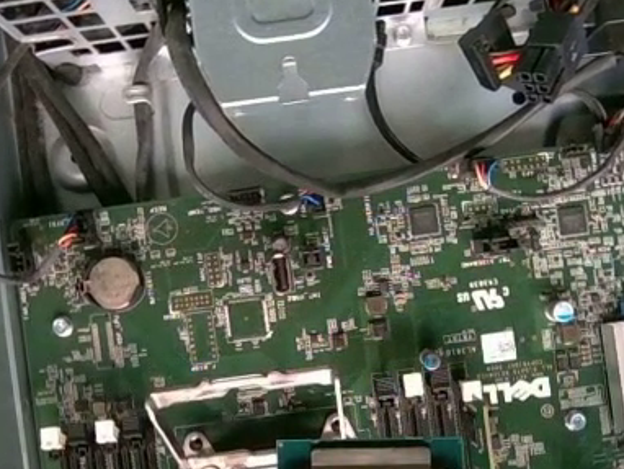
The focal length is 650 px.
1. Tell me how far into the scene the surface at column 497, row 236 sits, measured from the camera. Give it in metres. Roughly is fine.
0.25 metres
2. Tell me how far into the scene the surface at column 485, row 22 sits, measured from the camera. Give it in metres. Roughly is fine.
0.22 metres
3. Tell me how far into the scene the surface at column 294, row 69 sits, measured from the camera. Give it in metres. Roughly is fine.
0.18 metres
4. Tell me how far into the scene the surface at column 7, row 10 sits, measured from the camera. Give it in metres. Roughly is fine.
0.22 metres
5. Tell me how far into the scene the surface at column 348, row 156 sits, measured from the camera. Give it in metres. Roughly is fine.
0.27 metres
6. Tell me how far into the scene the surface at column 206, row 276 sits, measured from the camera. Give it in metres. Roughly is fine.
0.25 metres
